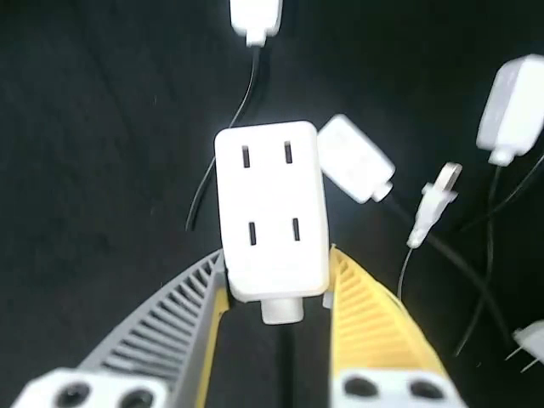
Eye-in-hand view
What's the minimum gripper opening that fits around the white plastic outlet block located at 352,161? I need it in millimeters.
Probably around 32 millimeters.

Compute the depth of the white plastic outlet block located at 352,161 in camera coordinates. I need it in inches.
About 9.0 inches from the camera.

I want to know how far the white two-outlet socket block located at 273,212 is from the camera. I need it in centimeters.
I'd say 11.7 centimeters.

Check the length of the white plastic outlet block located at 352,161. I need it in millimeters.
57 millimeters end to end.

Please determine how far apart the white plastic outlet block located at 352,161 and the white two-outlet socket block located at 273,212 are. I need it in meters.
roughly 0.125 meters

